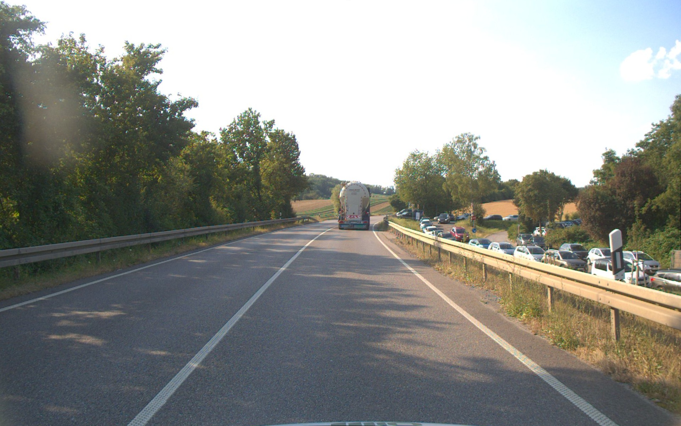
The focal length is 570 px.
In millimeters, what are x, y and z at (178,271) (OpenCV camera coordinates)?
(-4453, 1554, 15228)

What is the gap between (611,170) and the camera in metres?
62.9

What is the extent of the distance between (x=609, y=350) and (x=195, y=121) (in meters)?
21.6

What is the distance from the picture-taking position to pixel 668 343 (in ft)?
22.7

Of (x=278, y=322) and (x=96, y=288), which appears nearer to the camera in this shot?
(x=278, y=322)

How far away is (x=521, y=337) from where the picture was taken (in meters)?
7.42

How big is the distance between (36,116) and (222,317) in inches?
500

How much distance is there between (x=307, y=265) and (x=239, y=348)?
10.8 m

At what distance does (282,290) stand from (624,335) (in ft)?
21.6

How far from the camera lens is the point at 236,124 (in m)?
58.1

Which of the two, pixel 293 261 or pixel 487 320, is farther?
pixel 293 261

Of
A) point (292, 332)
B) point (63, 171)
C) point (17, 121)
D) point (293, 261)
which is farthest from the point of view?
point (63, 171)

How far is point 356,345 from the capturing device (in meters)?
6.79

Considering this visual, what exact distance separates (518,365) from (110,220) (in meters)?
18.7

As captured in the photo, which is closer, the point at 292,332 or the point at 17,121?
the point at 292,332

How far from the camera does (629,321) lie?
22.5 ft

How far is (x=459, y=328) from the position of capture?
26.3 ft

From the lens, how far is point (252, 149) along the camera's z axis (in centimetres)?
5525

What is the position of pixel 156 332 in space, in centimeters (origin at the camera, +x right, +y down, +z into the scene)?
(-250, 154, 756)

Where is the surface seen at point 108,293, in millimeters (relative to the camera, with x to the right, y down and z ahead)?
(-4534, 1525, 10941)

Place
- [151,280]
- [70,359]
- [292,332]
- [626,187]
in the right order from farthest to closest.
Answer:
[626,187]
[151,280]
[292,332]
[70,359]

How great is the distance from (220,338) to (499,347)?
3432mm

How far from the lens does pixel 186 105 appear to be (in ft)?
80.3
